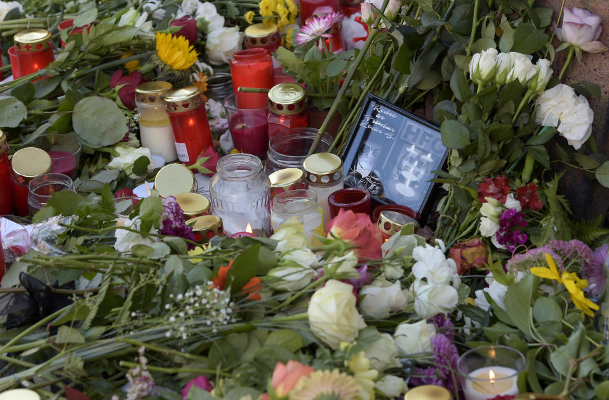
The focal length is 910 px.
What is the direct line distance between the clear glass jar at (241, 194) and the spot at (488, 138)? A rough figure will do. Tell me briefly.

approx 0.3 m

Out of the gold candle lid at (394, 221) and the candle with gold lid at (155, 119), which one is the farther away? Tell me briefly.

The candle with gold lid lies farther out.

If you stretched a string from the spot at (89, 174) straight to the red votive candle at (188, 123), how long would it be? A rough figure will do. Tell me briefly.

Somewhere around 0.2 m.

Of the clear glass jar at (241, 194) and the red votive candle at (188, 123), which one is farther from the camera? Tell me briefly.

I think the red votive candle.

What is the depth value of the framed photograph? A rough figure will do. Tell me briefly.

Maybe 1.3 m.

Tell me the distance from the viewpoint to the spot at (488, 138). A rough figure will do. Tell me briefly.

I'd say 1.2 m.

